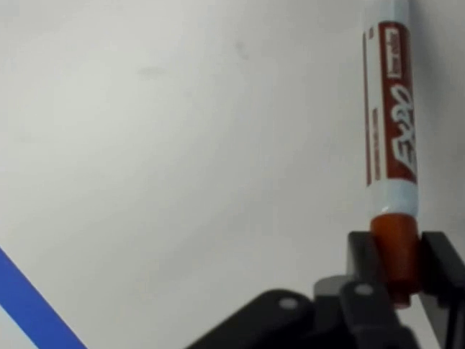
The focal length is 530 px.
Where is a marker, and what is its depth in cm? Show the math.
Position in the image: (390, 151)
Edges: (366, 149), (415, 147)
Size in the image = √((415 − 366)² + (149 − 147)²) = 49 px
Physical size ≈ 1.7 cm
Depth = focal length × physical size ÷ size in the image = 530 × 1.7 ÷ 49 = 18.4 cm
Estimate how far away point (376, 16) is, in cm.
20.4
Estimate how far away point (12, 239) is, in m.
0.270
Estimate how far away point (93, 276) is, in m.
0.269
